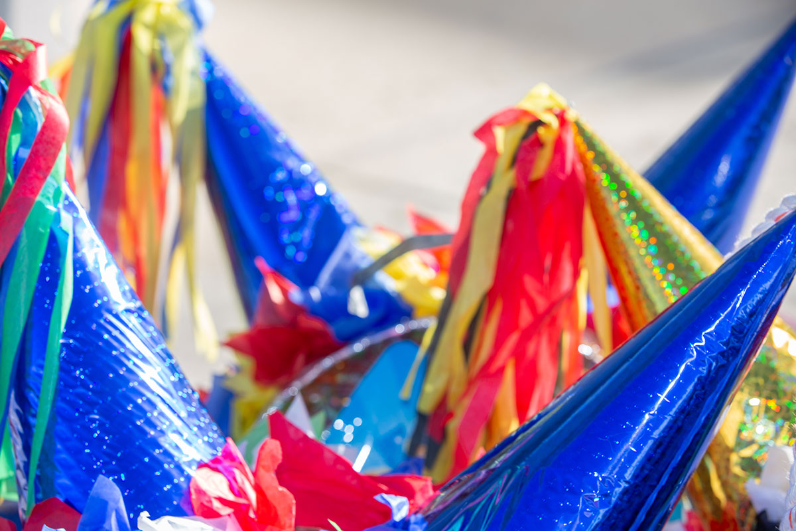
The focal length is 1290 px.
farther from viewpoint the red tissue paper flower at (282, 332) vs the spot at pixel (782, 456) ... red tissue paper flower at (282, 332)
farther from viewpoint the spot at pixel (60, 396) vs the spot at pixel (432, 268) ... spot at pixel (432, 268)
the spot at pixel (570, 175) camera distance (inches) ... 29.6
